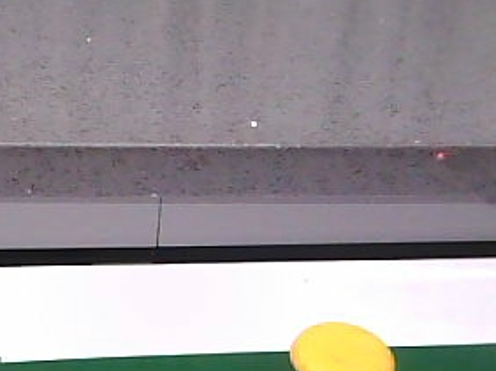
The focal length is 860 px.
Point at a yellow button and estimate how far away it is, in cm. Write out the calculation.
Pixel: (345, 359)
Edge pixels: (291, 358), (393, 358)
Span in the image = 393 − 291 = 102 px
True span ≈ 3.9 cm
Distance from the camera = focal length × true span ÷ span in the image = 860 × 3.9 ÷ 102 = 32.9 cm
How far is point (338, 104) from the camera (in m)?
0.63
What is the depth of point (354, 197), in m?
0.60
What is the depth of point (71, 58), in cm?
67.8
